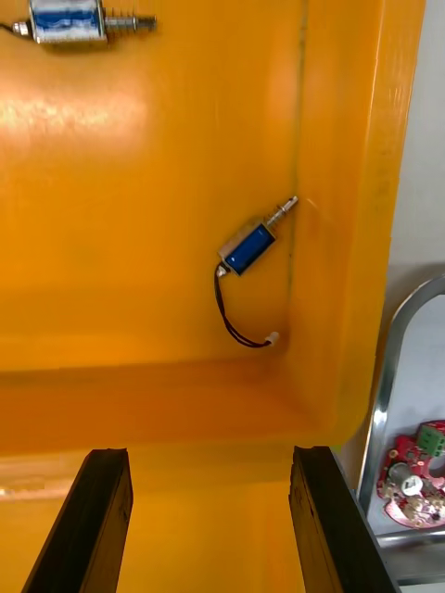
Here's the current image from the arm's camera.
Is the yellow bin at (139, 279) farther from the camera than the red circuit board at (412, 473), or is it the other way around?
The red circuit board.

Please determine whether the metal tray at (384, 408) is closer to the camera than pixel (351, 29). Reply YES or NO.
NO.

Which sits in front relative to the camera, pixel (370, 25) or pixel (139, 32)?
Pixel (370, 25).

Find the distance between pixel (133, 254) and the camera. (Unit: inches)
Approximately 8.0 inches.

